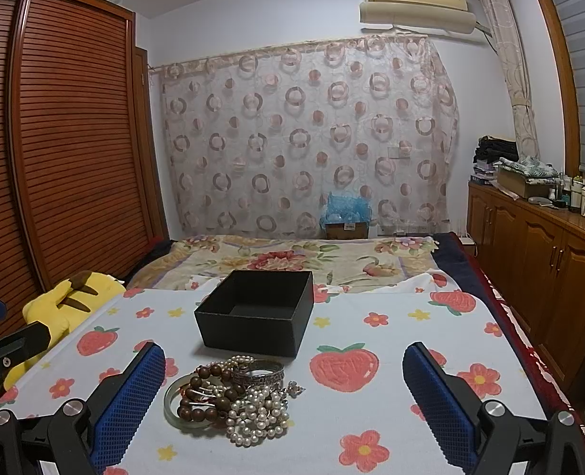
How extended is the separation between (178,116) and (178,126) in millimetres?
92

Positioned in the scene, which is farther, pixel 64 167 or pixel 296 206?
pixel 296 206

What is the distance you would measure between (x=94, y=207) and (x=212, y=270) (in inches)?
24.09

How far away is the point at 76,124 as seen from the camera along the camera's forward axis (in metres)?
0.882

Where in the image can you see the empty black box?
(257, 313)

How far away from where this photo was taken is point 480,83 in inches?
67.59

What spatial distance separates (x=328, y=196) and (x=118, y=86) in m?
1.636

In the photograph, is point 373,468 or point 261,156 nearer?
point 373,468

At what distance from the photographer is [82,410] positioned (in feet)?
0.180

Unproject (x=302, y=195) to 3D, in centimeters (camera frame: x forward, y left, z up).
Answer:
(225.4, -7.4, 32.8)

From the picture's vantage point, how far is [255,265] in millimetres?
1355

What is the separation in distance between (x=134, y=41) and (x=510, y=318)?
6.874 feet

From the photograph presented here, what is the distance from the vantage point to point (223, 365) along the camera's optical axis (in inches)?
12.17

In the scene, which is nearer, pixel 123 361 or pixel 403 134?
pixel 123 361

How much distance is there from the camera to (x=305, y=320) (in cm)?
38.7

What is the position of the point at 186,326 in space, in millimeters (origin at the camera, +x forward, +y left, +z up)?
(413, 162, -134)

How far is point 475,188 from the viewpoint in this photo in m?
1.906

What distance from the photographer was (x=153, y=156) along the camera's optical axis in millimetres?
2194
